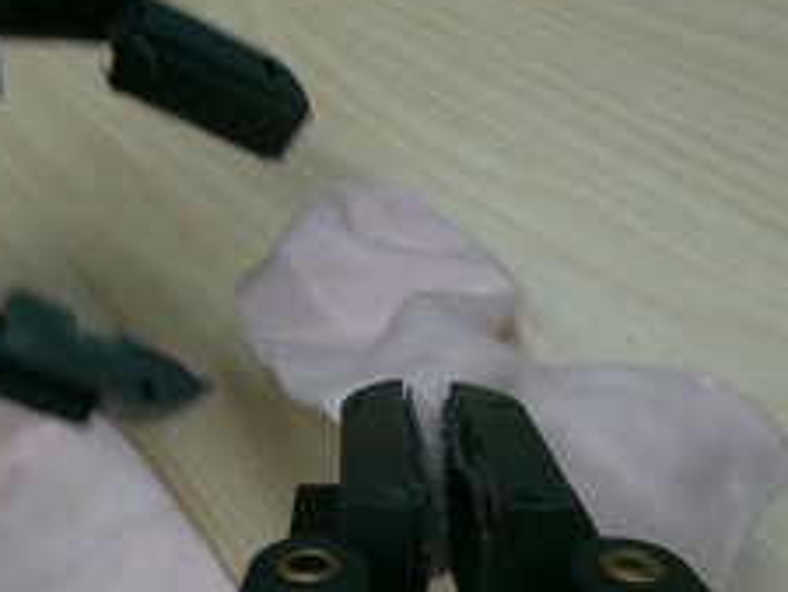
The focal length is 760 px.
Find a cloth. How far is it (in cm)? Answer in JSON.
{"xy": [379, 299], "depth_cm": 18.9}
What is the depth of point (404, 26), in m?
0.272
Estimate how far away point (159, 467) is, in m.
0.212
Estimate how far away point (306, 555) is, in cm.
7.2
